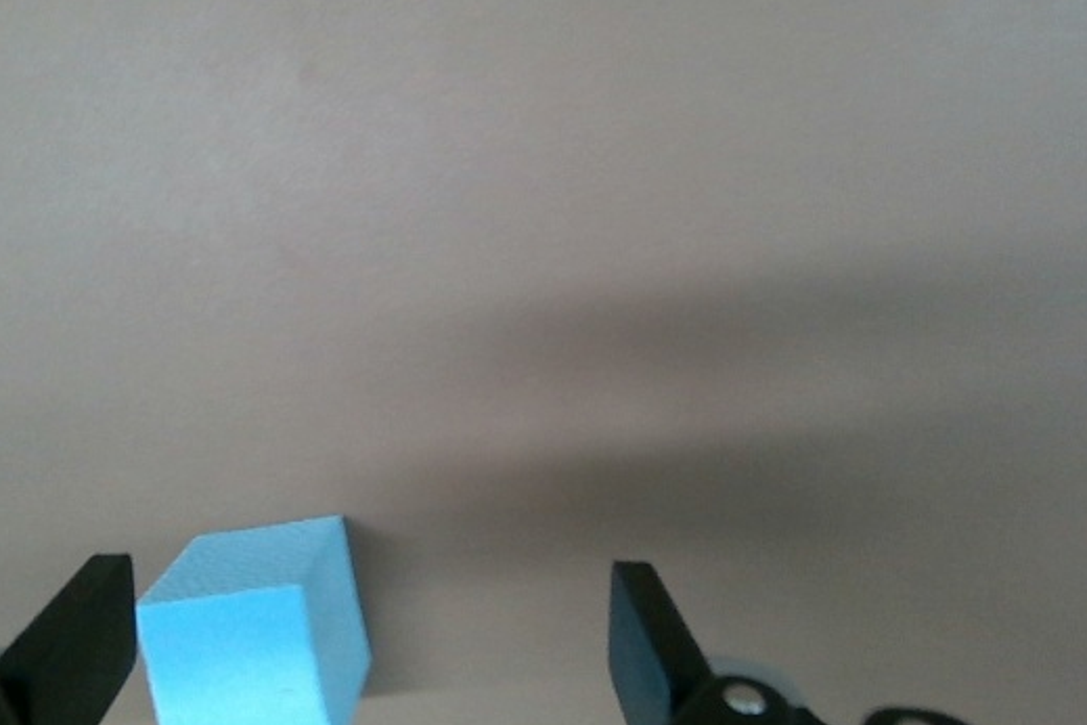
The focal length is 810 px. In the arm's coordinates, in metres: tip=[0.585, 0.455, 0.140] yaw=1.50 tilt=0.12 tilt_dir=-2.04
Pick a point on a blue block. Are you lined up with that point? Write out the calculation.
Blue block: at (252, 635)
Spot straight below the gripper: (442, 415)
Gap right in the picture ≈ -0.058 m
Gap up in the picture ≈ -0.059 m
Picture right, in the arm's axes = (cos(yaw), sin(yaw)) = (cos(1.50), sin(1.50)) = (0.071, 0.997)
Picture up, in the arm's axes = (-sin(yaw), cos(yaw)) = (-0.997, 0.071)
Move = gap right × picture right + gap up × picture up = -0.058 × (0.071, 0.997) + (-0.059) × (-0.997, 0.071) = (0.055, -0.062) m
Goal = tip + move = (0.585, 0.455) + (0.055, -0.062) = (0.640, 0.393) m
Distance to move = √(0.055² + (-0.062)²) = 0.083 m
Lined up (within 0.02 m)? 0.083 ≥ 0.02, so no
